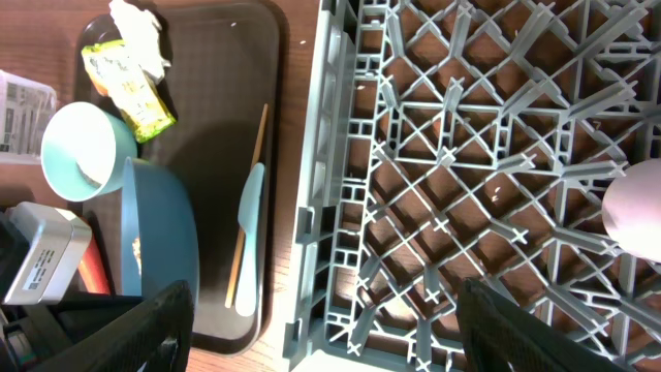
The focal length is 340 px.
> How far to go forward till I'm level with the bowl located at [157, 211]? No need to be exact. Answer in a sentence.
Along the tool axis, the bowl located at [157, 211] sits beyond the tool tip by 6 inches.
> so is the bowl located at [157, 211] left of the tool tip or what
Yes
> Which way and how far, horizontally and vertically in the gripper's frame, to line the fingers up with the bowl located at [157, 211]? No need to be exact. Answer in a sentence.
To line the gripper up with the bowl located at [157, 211] in its own frame, it should move 5 inches left and 2 inches down.
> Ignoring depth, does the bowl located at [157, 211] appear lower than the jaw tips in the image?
No.
